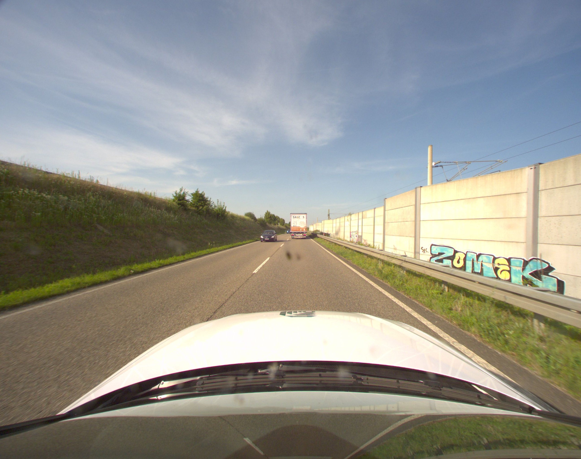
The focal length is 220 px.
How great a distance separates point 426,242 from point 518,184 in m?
4.84

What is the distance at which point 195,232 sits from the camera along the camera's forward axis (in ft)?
69.8

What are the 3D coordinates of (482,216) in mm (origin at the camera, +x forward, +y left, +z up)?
(10171, -8790, 537)

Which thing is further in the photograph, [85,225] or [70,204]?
[70,204]

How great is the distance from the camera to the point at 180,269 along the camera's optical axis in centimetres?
825

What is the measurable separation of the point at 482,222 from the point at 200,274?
40.7 ft

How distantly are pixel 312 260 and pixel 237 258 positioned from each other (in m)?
3.89

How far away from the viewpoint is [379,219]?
24.7 metres

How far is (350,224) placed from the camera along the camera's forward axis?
3820 cm

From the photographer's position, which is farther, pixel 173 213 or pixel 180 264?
pixel 173 213

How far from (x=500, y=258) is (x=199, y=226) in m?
24.4

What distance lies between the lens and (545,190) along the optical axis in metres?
8.16

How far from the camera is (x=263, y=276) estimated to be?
699 centimetres

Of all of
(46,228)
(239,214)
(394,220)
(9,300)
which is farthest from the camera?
(239,214)

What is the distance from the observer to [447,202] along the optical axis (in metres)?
11.7

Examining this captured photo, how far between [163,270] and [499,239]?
14.0m

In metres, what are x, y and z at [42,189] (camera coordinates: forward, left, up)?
(11.70, 13.55, 2.04)

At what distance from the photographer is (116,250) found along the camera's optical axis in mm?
11008

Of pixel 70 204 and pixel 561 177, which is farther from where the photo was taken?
pixel 70 204

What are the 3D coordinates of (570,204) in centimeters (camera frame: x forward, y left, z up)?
(739, -938, 81)

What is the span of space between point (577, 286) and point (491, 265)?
2706 millimetres

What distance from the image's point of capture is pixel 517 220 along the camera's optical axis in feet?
29.6

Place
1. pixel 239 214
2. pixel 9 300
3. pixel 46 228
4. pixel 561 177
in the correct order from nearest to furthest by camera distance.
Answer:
pixel 9 300 → pixel 561 177 → pixel 46 228 → pixel 239 214
